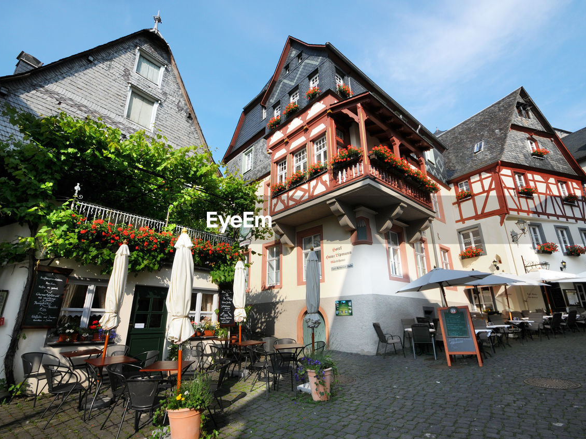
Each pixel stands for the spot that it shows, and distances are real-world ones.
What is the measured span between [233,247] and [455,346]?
755 centimetres

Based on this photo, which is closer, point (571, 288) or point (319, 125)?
point (319, 125)

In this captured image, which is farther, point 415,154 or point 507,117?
point 507,117

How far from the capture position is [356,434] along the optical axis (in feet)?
13.7

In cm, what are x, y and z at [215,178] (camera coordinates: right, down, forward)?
(-285, -151, 1107)

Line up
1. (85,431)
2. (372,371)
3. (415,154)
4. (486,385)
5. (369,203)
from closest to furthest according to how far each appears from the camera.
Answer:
(85,431), (486,385), (372,371), (369,203), (415,154)

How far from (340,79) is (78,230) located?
12.1m

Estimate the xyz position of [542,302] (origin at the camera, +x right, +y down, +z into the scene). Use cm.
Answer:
(1273, 423, 1561)

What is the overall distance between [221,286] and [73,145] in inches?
248

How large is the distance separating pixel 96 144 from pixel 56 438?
23.5 ft

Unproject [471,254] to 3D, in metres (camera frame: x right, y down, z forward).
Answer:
(9.62, 1.88, 16.49)

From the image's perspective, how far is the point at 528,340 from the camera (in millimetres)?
11261

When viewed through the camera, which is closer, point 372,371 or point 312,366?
point 312,366

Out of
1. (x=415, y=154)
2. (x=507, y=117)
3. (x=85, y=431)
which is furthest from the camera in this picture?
(x=507, y=117)

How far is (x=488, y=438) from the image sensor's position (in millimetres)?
3777

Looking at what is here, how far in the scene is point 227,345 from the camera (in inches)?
357

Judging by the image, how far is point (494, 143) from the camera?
18702 millimetres

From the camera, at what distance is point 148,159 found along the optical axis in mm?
9983

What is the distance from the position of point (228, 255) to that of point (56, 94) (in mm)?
8841

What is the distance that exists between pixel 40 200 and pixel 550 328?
1795cm

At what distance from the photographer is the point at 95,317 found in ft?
26.8

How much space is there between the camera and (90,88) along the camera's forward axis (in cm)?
1234

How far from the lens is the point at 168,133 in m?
14.7
